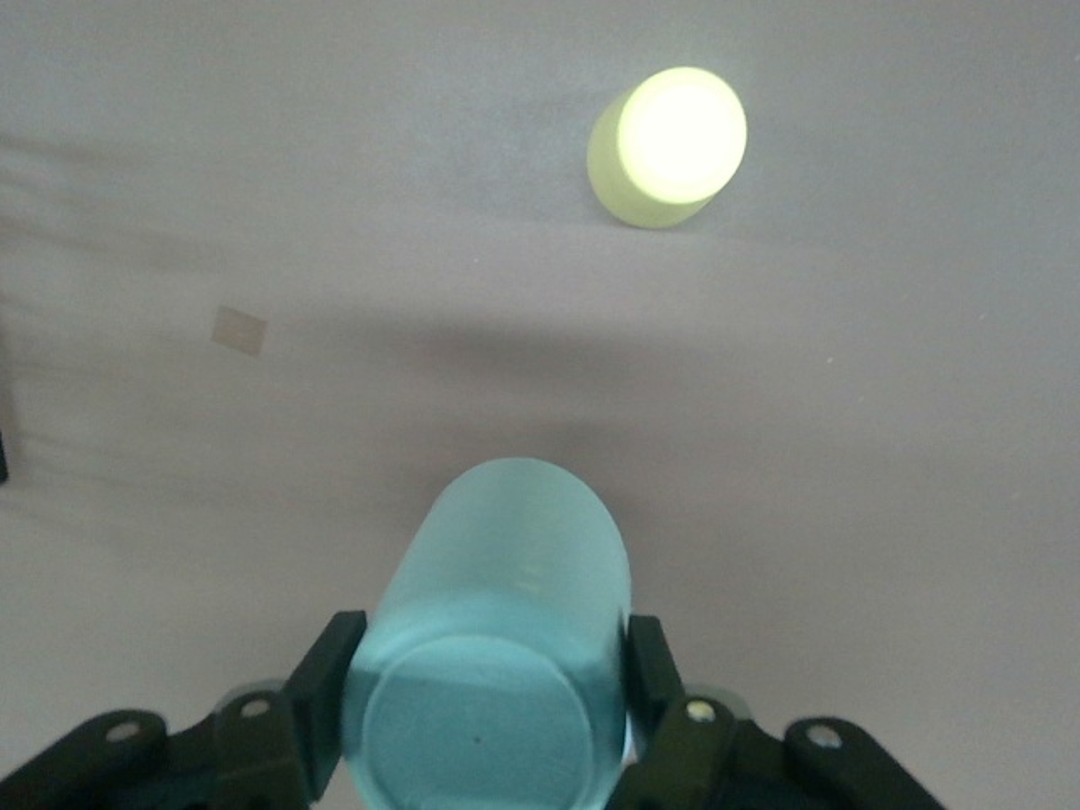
the yellow cup at x=669, y=139 span across: 59 millimeters
the yellow cup at x=669, y=139 distance to camera: 282 millimeters
